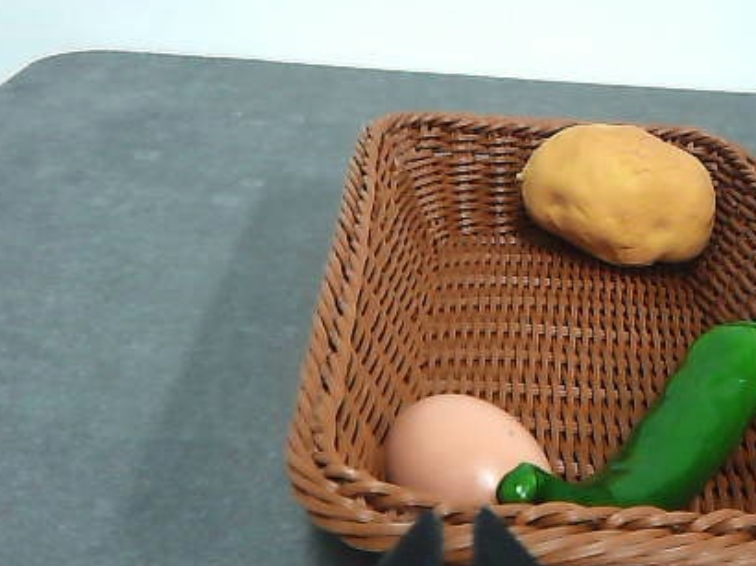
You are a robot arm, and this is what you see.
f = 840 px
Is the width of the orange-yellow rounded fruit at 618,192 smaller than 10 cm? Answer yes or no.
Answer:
yes
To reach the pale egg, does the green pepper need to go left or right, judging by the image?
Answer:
left
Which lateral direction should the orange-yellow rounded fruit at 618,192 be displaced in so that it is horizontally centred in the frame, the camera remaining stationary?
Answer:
left
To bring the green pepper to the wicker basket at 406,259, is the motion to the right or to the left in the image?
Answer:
left
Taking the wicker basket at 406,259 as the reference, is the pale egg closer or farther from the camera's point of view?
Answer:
closer
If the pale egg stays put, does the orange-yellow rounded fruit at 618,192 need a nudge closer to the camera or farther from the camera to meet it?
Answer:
closer
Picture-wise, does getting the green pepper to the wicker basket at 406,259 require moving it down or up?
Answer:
up
